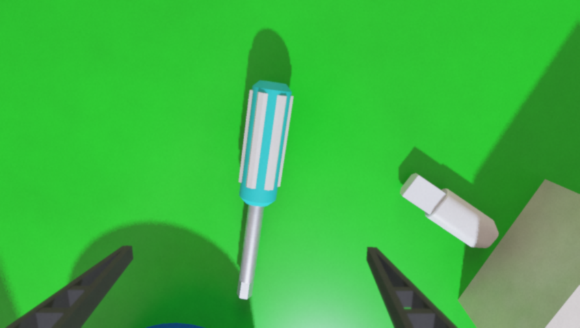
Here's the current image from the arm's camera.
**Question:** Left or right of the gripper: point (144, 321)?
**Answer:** That's left.

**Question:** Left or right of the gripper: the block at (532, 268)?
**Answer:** That's right.

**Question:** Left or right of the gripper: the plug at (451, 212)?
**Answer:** That's right.

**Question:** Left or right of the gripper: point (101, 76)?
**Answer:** That's left.

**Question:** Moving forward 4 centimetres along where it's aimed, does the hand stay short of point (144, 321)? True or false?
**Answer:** True

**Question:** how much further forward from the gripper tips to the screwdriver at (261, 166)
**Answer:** 6.6 centimetres forward.

